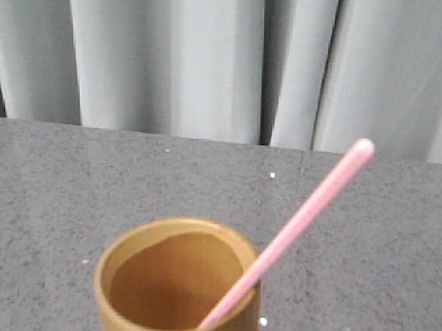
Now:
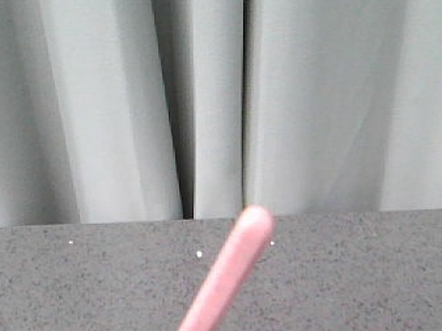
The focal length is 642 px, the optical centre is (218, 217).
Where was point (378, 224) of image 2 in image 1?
[424, 172]
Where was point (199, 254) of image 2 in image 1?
[272, 175]
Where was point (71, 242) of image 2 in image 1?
[168, 150]
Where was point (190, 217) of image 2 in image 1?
[266, 145]
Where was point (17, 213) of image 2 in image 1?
[124, 120]
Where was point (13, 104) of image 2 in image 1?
[136, 28]
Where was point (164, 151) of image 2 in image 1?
[255, 85]
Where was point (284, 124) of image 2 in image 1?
[360, 78]
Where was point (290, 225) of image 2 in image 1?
hidden
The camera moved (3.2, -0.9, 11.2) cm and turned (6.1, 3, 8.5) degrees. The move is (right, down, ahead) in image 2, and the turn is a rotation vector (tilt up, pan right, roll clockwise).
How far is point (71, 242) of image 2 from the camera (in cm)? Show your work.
Same point in image 1: (168, 150)
Lens distortion: small
Corrected for the turn = (168, 150) rotated by (-6.1, -3, -8.5) degrees = (130, 229)
Parallax in x = 130 - 71 = 59 px
Pixels from centre = 130 - 218 = -88 px
Depth = (focal length * move right - pixels from centre * move ahead) / parallax = (642 * 3.2 - (-88) * 11.2) / 59 = (2054.4 - (-985.6)) / 59 = 3040 / 59 = 51.5 cm
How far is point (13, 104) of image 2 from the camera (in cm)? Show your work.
Same point in image 1: (136, 28)
Lens distortion: small
Corrected for the turn = (136, 28) rotated by (-6.1, -3, -8.5) degrees = (82, 115)
Parallax in x = 82 - 13 = 69 px
Pixels from centre = 82 - 218 = -136 px
Depth = (focal length * move right - pixels from centre * move ahead) / parallax = (642 * 3.2 - (-136) * 11.2) / 69 = (2054.4 - (-1523.2)) / 69 = 3577.6 / 69 = 51.8 cm
